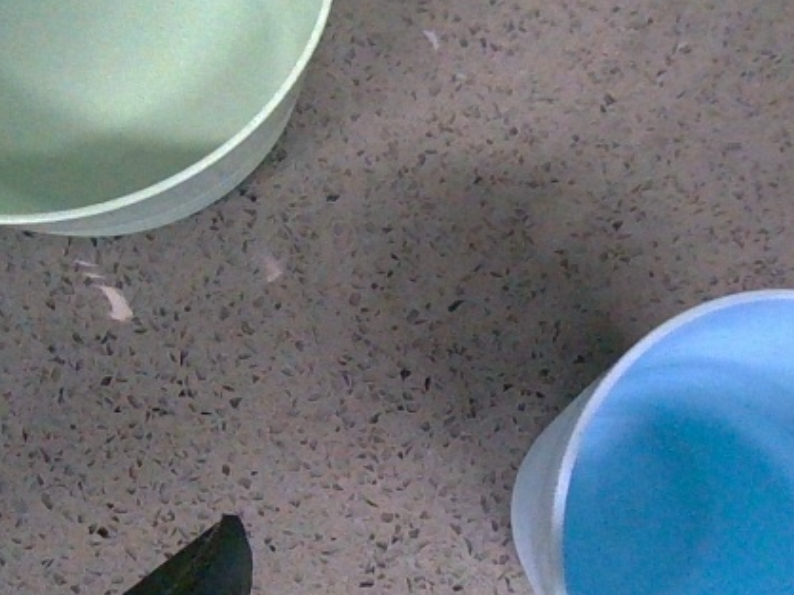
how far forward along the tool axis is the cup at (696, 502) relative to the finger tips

I'd say 7.6 cm.

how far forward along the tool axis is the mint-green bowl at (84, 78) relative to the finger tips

I'd say 11.9 cm.

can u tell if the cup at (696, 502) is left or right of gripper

It's right for the cup at (696, 502).

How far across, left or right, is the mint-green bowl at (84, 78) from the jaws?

From here, 10.5 cm left.

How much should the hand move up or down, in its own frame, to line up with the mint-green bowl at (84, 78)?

Move the gripper 4.3 cm up.

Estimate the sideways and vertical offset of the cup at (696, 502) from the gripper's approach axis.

Shift 4.7 cm right and 5.3 cm down.

